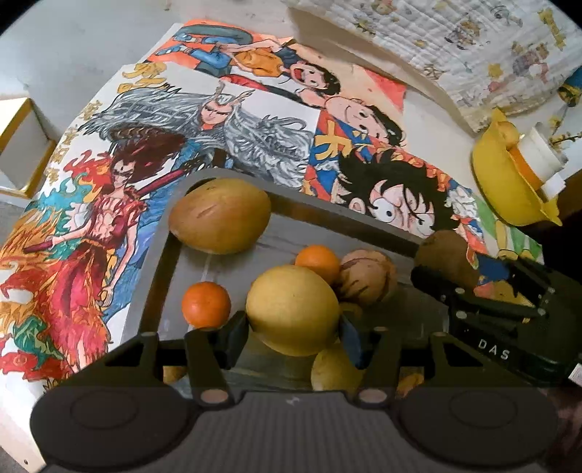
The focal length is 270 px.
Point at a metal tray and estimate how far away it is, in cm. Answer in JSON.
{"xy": [302, 221], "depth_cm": 23.7}
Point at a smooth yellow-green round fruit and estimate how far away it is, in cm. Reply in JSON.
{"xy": [291, 307], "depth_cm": 13.7}
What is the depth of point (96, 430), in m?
0.037
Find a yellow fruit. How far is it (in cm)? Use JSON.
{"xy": [223, 215], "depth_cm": 16.7}
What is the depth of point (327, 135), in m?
0.280
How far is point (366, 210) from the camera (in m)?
0.269
